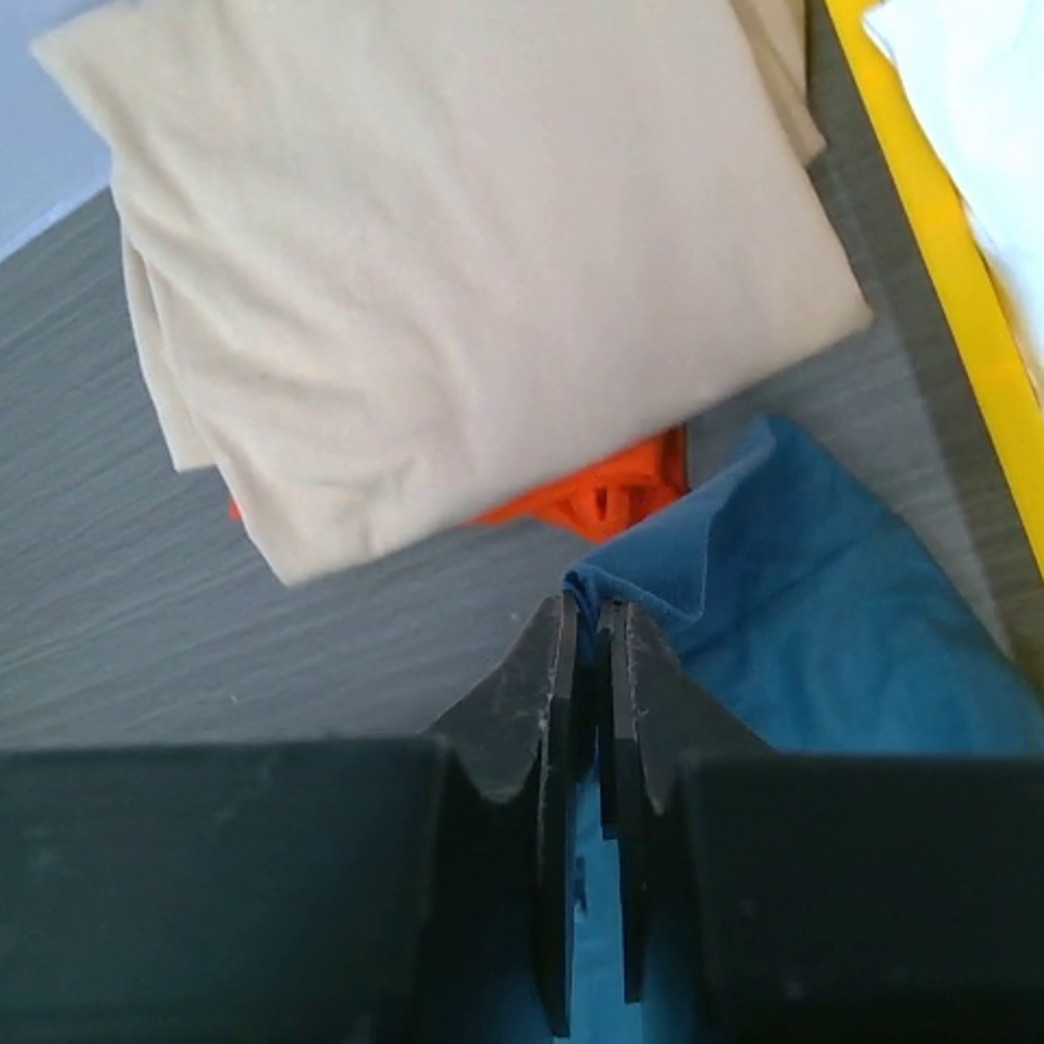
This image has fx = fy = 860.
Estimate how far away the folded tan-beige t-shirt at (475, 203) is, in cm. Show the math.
Real span ~ 26.1 cm
Endpoints: (131, 320), (803, 93)
Span in pixels = sqrt((803 - 131)**2 + (320 - 93)**2) = 709 px
Depth = focal length * real span / span in pixels = 860 * 26.1 / 709 = 31.7 cm
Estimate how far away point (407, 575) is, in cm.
34.3
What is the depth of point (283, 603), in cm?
36.9
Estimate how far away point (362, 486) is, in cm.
31.4
